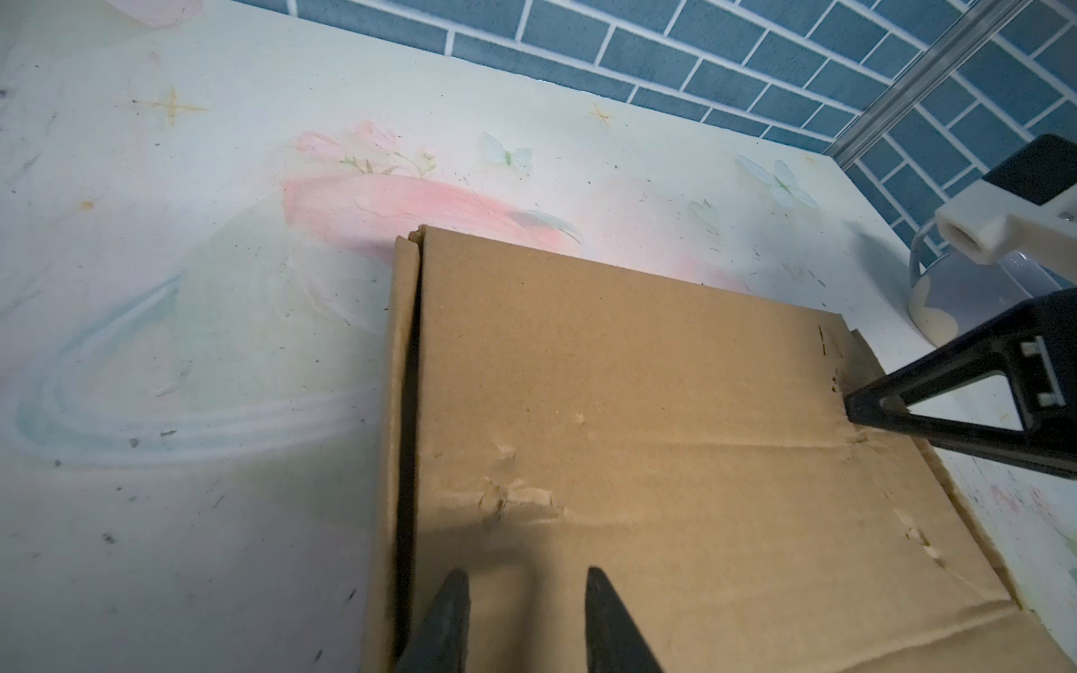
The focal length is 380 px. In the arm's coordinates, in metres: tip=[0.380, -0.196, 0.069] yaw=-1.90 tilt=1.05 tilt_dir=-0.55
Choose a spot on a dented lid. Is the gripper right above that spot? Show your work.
Dented lid: pixel (670, 436)
Going straight down, the gripper lands at: (489, 591)
Offset right in the picture ≈ 0.074 m
Offset up in the picture ≈ 0.053 m
Picture right, in the arm's axes = (cos(yaw), sin(yaw)) = (cos(-1.90), sin(-1.90)) = (-0.323, -0.946)
Picture up, in the arm's axes = (-sin(yaw), cos(yaw)) = (0.946, -0.323)
Move = offset right · picture right + offset up · picture up = 0.074 · (-0.323, -0.946) + 0.053 · (0.946, -0.323) = (0.026, -0.087) m
Target = tip + move = (0.380, -0.196) + (0.026, -0.087) = (0.406, -0.283) m
Length of the move = √(0.026² + (-0.087)²) = 0.091 m
Lined up (within 0.02 m)? 0.091 ≥ 0.02, so no
